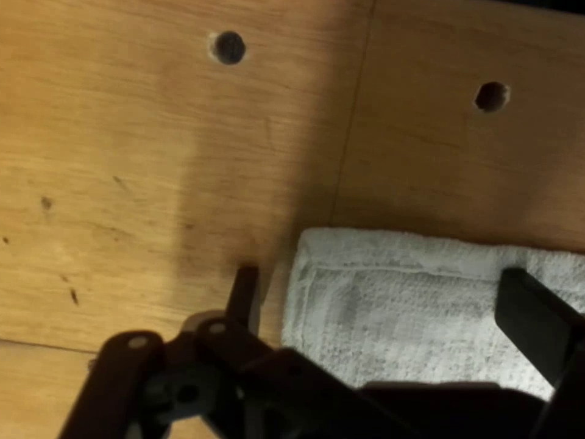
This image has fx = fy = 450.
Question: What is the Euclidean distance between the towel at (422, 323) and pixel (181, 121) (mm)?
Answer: 109mm

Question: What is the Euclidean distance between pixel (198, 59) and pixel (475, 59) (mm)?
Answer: 81mm

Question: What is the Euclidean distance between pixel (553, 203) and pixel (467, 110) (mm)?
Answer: 44mm

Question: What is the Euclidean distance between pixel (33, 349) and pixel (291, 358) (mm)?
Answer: 129mm

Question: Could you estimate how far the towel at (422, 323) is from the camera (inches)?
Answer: 6.4in

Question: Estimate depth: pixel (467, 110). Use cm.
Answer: 13.6cm

